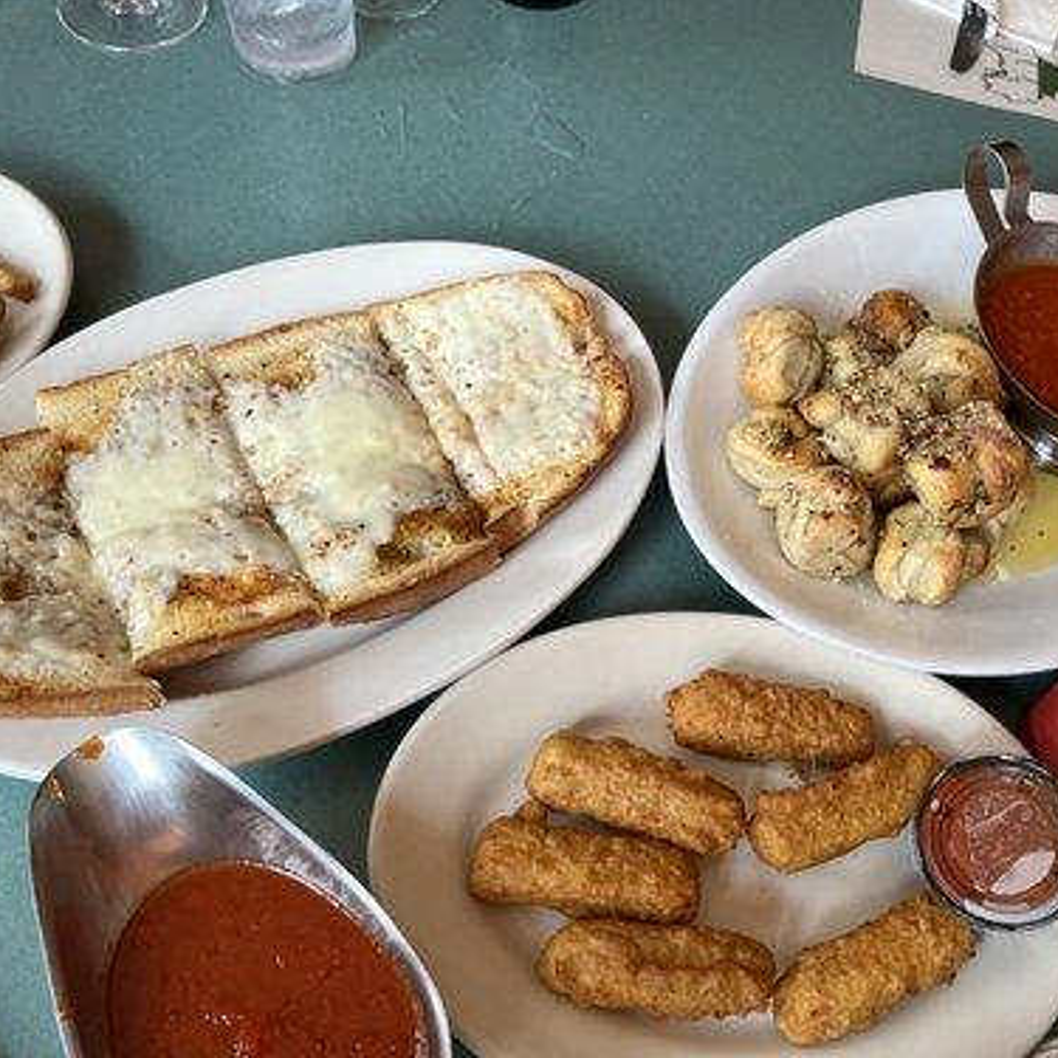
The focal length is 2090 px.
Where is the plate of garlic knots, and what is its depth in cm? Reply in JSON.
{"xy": [932, 452], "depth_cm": 80.8}
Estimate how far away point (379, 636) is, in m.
0.800
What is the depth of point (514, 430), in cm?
84.7
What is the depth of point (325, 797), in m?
0.781
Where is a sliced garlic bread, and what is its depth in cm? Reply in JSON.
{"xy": [173, 512], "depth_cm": 80.1}
